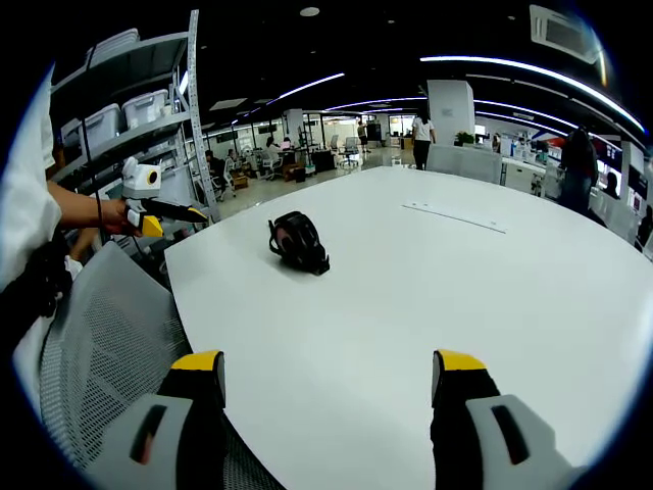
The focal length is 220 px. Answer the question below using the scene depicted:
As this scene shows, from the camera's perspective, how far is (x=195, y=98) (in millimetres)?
715

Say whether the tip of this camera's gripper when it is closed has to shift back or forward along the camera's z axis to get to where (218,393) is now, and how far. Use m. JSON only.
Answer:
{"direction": "back", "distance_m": 0.052}

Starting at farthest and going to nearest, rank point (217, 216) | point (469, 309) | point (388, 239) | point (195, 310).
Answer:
point (217, 216) → point (388, 239) → point (195, 310) → point (469, 309)

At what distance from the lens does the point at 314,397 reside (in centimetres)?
16.7

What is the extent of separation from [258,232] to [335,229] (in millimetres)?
192

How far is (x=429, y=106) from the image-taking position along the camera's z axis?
385.5cm

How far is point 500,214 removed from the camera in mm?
462

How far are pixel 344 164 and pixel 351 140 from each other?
0.94m

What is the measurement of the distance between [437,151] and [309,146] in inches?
184.55

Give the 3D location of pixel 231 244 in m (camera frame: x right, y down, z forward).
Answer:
(-0.233, -0.018, 0.472)

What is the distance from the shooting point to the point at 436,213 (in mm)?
498

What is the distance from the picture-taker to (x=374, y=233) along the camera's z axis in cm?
43.5

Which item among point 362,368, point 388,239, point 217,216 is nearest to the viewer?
point 362,368

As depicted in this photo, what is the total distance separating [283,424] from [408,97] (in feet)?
20.98

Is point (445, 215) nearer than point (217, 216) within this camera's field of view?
Yes

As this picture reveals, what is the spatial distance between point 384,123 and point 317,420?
6386mm

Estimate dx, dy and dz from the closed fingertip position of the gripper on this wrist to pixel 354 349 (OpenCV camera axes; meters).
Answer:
(0.022, 0.041, 0.086)

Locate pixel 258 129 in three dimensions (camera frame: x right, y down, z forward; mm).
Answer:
(-1955, -3374, 5007)

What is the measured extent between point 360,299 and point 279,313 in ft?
0.36

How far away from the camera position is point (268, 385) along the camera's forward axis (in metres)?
0.18

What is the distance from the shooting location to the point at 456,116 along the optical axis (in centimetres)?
355.9

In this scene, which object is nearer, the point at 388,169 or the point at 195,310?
the point at 195,310

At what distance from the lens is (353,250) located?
0.39 metres

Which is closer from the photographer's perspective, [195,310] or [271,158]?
[195,310]

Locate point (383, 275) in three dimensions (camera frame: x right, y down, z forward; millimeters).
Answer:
(80, 34, 315)

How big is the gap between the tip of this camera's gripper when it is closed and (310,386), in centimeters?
8.8

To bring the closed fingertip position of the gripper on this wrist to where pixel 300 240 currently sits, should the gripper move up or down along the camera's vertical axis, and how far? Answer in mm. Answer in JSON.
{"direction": "up", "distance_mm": 79}
